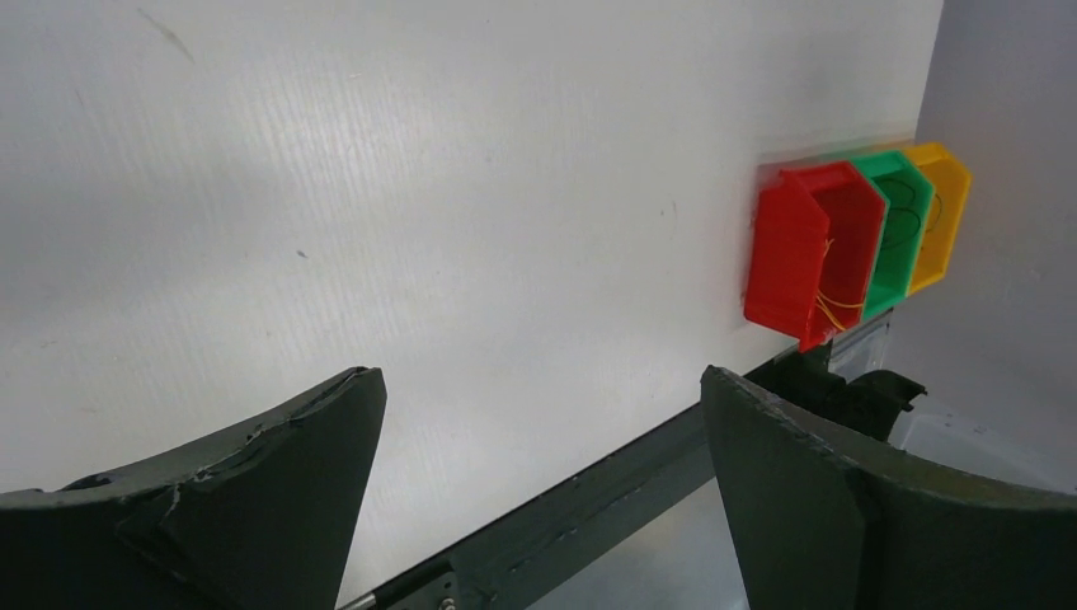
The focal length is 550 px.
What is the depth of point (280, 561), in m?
0.092
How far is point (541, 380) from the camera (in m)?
0.469
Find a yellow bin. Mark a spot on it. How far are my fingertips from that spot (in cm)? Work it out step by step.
Where the fingertips would meet: pixel (540, 378), depth ≈ 14.9 cm
Yellow bin: pixel (932, 159), depth ≈ 70.3 cm
Forward = object depth - fingertip depth = 70.3 - 14.9 = 55.4 cm
Right of the fingertips ≈ 50.1 cm
Down from the fingertips ≈ -21.3 cm
Distance = √(forward² + right² + down²) = √(55.4² + 50.1² + (-21.3)²) = 77.7 cm
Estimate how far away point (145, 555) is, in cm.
6.2
